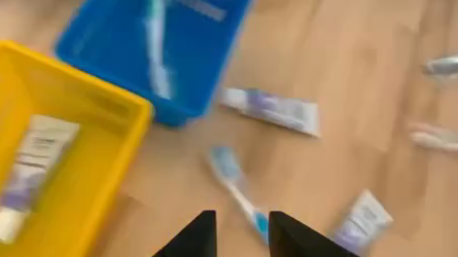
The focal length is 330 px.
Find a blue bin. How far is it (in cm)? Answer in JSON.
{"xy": [102, 43], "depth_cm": 29.3}
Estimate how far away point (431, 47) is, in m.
0.418
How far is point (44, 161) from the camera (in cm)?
24.0
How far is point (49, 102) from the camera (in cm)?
25.2
